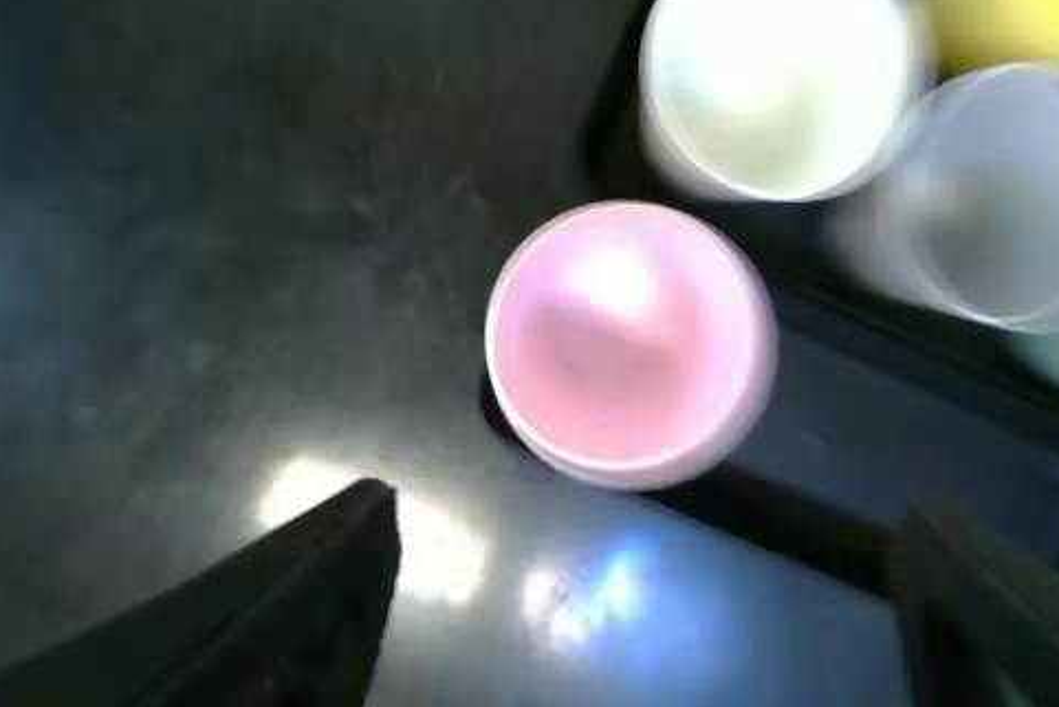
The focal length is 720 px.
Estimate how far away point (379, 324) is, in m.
0.28
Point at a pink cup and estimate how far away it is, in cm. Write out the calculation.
Pixel: (626, 335)
Edges: (630, 201), (630, 490)
Span in pixels = 490 − 201 = 289 px
Physical span ≈ 8.1 cm
Depth = focal length × physical span ÷ span in pixels = 720 × 8.1 ÷ 289 = 20.2 cm
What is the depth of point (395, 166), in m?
0.28
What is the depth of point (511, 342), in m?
0.20
